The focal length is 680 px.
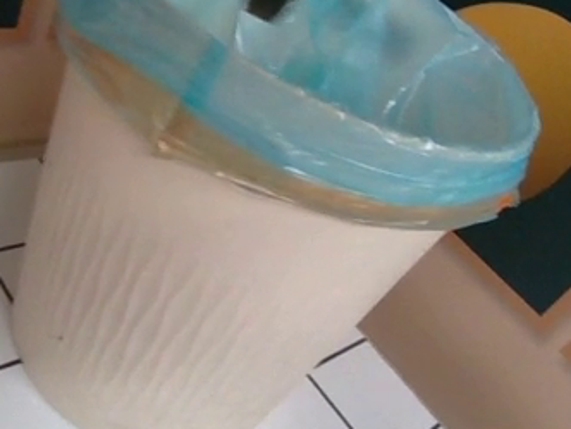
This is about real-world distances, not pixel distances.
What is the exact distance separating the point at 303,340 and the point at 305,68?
194 millimetres

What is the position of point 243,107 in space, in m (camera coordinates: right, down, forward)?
(-0.017, -0.043, 0.274)

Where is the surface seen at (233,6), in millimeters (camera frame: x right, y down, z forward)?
(-33, -129, 422)

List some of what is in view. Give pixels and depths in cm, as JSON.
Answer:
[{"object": "bin", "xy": [186, 302], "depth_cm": 35.0}]

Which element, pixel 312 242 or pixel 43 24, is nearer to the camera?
pixel 312 242

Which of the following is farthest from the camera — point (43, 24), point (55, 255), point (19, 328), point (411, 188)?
point (43, 24)

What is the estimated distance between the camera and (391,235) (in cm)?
32.8

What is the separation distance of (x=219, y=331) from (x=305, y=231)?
88 millimetres

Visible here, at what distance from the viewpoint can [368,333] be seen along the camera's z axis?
0.735 metres

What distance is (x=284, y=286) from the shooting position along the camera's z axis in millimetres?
340

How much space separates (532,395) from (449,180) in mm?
397

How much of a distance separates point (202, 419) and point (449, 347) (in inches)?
12.85

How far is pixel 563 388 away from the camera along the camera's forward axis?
61.3 centimetres

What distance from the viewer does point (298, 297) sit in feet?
1.144

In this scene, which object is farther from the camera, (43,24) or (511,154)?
(43,24)

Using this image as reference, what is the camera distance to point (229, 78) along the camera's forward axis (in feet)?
0.888

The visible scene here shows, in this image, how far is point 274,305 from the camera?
0.351 metres

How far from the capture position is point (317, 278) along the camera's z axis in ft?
1.115
